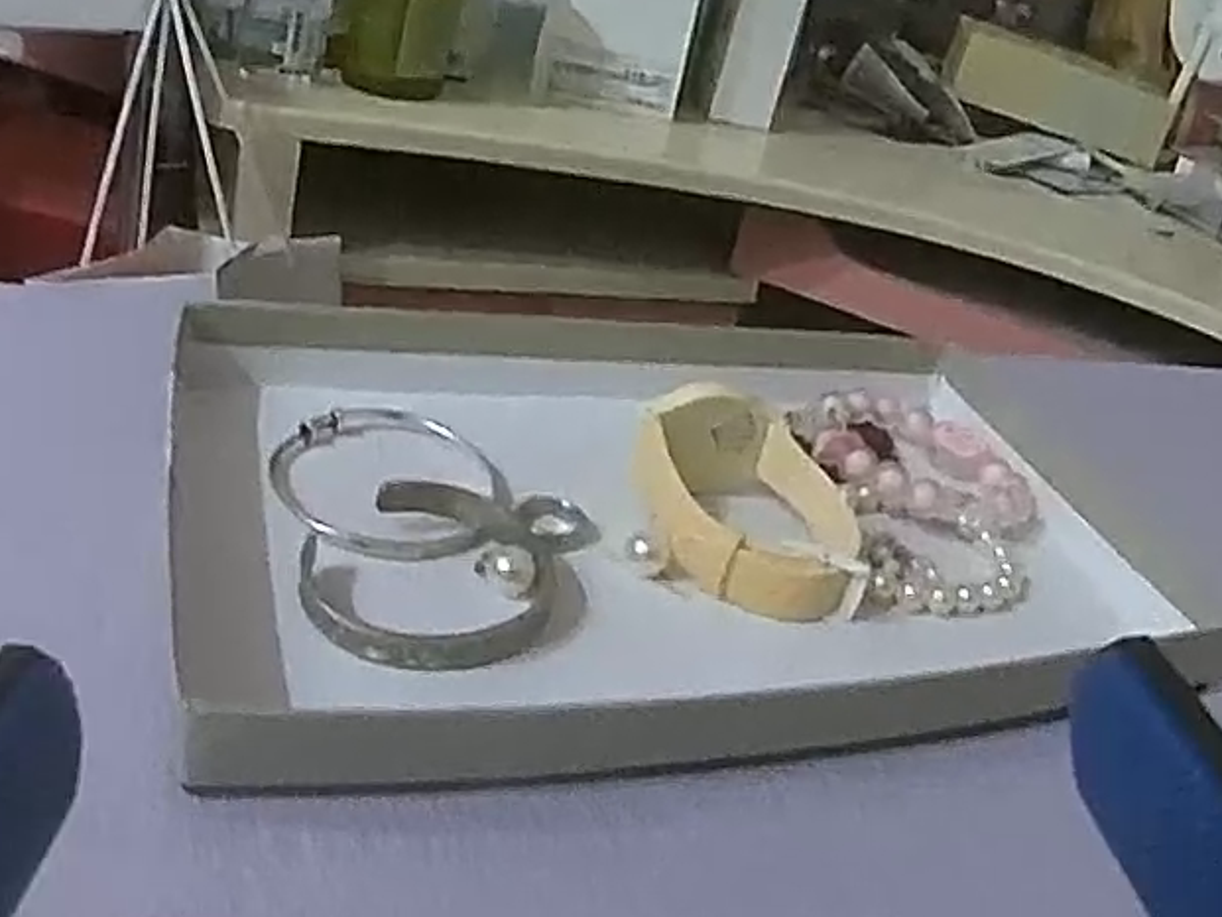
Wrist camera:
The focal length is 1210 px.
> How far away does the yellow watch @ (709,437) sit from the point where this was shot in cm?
36.9 cm
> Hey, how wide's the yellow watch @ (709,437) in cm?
7.3 cm
